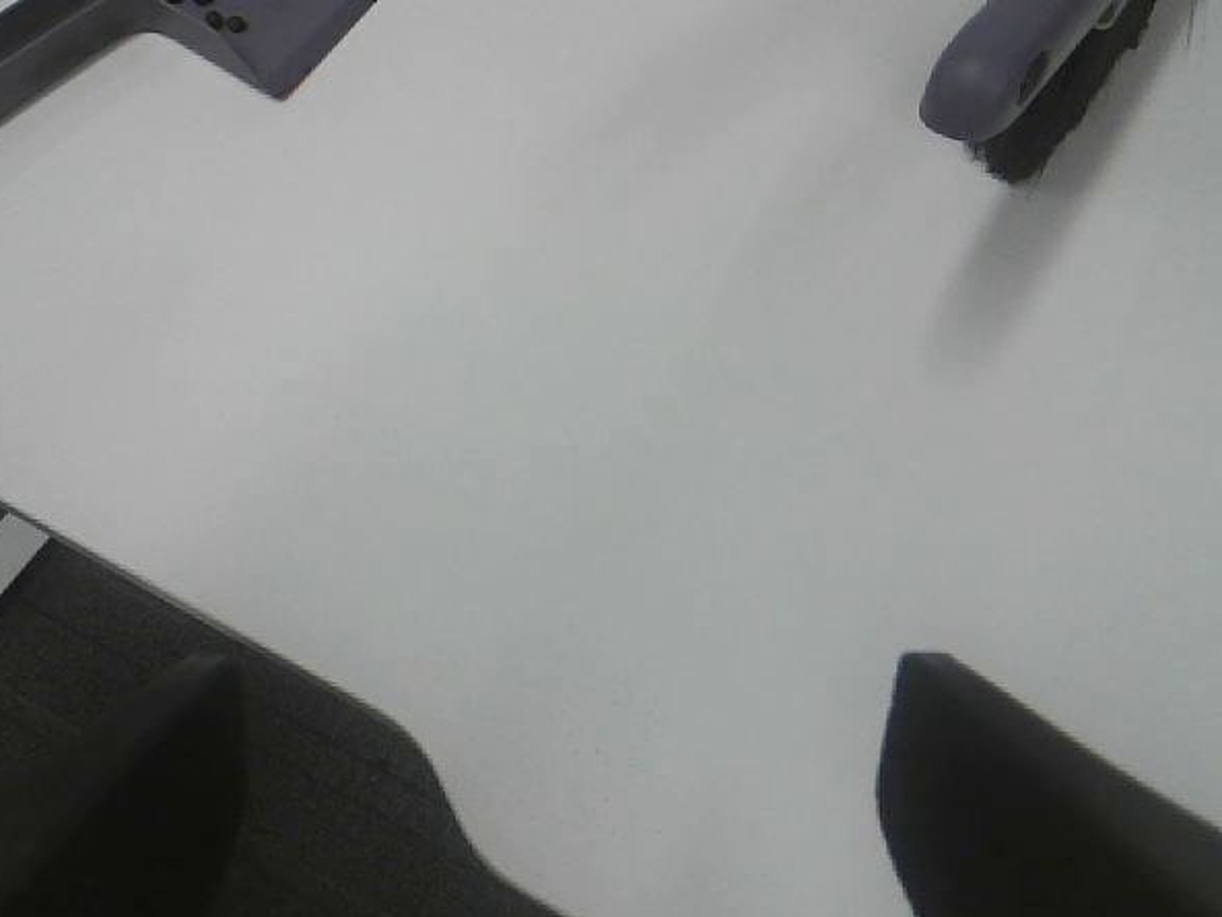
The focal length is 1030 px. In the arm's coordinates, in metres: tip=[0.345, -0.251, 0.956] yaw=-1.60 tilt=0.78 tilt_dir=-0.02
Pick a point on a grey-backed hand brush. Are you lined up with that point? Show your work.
Grey-backed hand brush: at (1012, 83)
Going straight down, the gripper lands at: (551, 847)
Offset right in the image ≈ 0.134 m
Offset up in the image ≈ 0.204 m
Image right, in the arm's axes = (cos(yaw), sin(yaw)) = (cos(-1.60), sin(-1.60)) = (-0.029, -1.000)
Image up, in the arm's axes = (-sin(yaw), cos(yaw)) = (1.000, -0.029)
Move = offset right · image right + offset up · image up = 0.134 · (-0.029, -1.000) + 0.204 · (1.000, -0.029) = (0.200, -0.140) m
New position = tip + move = (0.345, -0.251) + (0.200, -0.140) = (0.545, -0.391) m
Distance to move = √(0.200² + (-0.140)²) = 0.244 m
Lined up (within 0.02 m)? 0.244 ≥ 0.02, so no
